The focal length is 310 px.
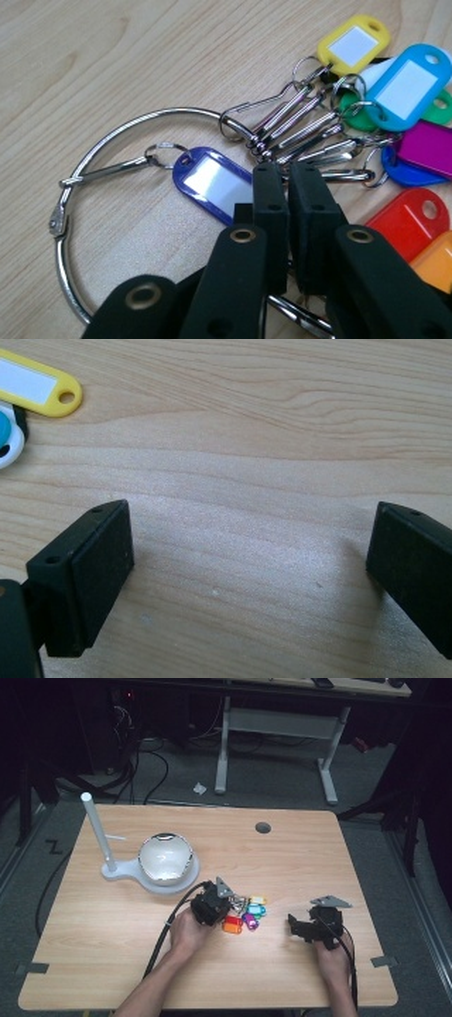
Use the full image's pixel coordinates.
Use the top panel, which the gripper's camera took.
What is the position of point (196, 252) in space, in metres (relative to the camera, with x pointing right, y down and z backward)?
(-0.010, 0.030, -0.111)

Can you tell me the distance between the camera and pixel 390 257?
5.9 cm

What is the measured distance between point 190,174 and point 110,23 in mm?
104

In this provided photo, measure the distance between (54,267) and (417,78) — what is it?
15.6 centimetres

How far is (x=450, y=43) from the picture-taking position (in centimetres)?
13.6

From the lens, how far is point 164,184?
0.12 metres

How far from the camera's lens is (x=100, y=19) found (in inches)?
6.74

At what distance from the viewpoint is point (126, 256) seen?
0.373 feet

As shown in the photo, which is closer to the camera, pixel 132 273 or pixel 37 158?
pixel 132 273

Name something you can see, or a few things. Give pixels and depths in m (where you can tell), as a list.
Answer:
- yellow tag (354, 44): 0.131 m
- red tag (408, 225): 0.098 m
- light blue tag (405, 85): 0.116 m
- key ring (94, 151)

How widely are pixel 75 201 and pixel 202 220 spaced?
52 millimetres

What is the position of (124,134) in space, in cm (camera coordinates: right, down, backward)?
(-4.3, -1.5, -13.7)

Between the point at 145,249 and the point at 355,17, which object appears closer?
the point at 145,249

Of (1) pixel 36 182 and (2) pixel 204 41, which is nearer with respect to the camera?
(1) pixel 36 182

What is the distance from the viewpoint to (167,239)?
0.11 m

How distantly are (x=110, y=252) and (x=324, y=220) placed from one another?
0.264 ft

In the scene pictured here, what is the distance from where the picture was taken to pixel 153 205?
0.12 m

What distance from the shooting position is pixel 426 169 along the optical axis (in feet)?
0.34
